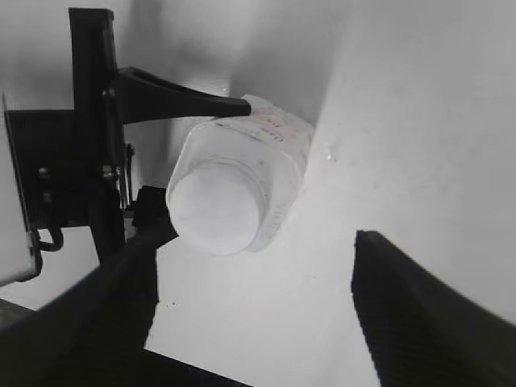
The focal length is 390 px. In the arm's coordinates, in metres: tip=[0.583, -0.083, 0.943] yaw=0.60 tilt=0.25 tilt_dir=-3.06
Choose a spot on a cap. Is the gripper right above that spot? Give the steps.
Cap: at (216, 205)
Where the gripper would land: (283, 194)
Error right in the picture ~ -0.024 m
Error up in the picture ~ 0.002 m
Picture right, in the arm's axes = (cos(yaw), sin(yaw)) = (cos(0.60), sin(0.60)) = (0.825, 0.565)
Picture up, in the arm's axes = (-sin(yaw), cos(yaw)) = (-0.565, 0.825)
Move = error right * picture right + error up * picture up = -0.024 * (0.825, 0.565) + 0.002 * (-0.565, 0.825) = (-0.021, -0.012) m
Target = tip + move = (0.583, -0.083) + (-0.021, -0.012) = (0.562, -0.095) m
Distance to move = sqrt((-0.021)**2 + (-0.012)**2) = 0.024 m
Lined up (within 0.02 m)? 0.024 >= 0.02, so no
